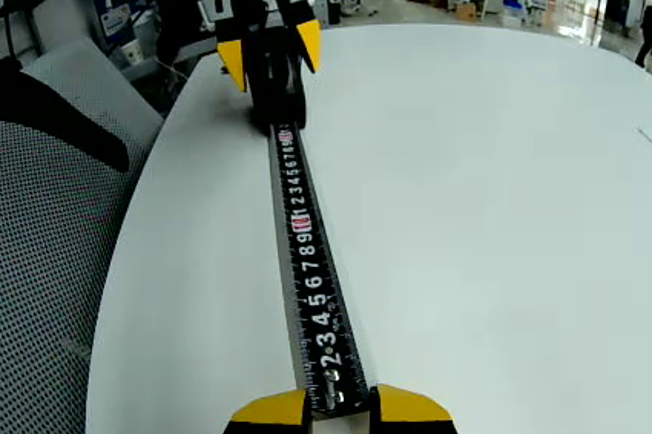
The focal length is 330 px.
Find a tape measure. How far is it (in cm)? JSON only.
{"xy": [312, 287], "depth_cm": 15.4}
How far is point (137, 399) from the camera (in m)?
0.127
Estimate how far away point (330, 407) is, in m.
0.109
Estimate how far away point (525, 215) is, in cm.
18.8
